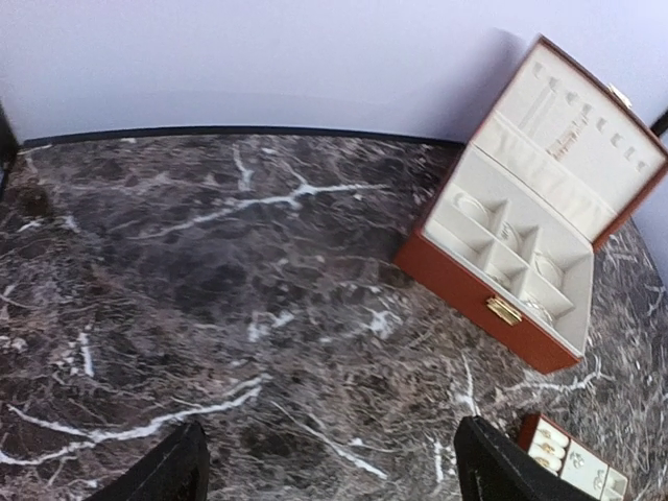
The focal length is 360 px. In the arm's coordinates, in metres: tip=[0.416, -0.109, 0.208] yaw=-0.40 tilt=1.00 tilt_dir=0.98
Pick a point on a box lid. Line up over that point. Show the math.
Box lid: pixel (562, 130)
Going straight down, the gripper lands at: (265, 446)
Gap right in the image ≈ 0.307 m
Gap up in the image ≈ 0.306 m
Image right, in the arm's axes = (cos(yaw), sin(yaw)) = (cos(-0.40), sin(-0.40)) = (0.921, -0.389)
Image up, in the arm's axes = (-sin(yaw), cos(yaw)) = (0.389, 0.921)
Move = gap right × image right + gap up × image up = 0.307 × (0.921, -0.389) + 0.306 × (0.389, 0.921) = (0.402, 0.162) m
Target = tip + move = (0.416, -0.109) + (0.402, 0.162) = (0.818, 0.053) m
Length of the move = √(0.402² + 0.162²) = 0.433 m
Lined up before moving (within 0.02 m)? 0.433 ≥ 0.02, so no
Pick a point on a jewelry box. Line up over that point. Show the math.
Jewelry box: pixel (559, 164)
Going straight down, the gripper lands at: (265, 446)
Gap right in the image ≈ 0.323 m
Gap up in the image ≈ 0.285 m
Image right, in the arm's axes = (cos(yaw), sin(yaw)) = (cos(-0.40), sin(-0.40)) = (0.921, -0.389)
Image up, in the arm's axes = (-sin(yaw), cos(yaw)) = (0.389, 0.921)
Move = gap right × image right + gap up × image up = 0.323 × (0.921, -0.389) + 0.285 × (0.389, 0.921) = (0.408, 0.137) m
Target = tip + move = (0.416, -0.109) + (0.408, 0.137) = (0.824, 0.028) m
Length of the move = √(0.408² + 0.137²) = 0.430 m
Lined up before moving (within 0.02 m)? 0.430 ≥ 0.02, so no
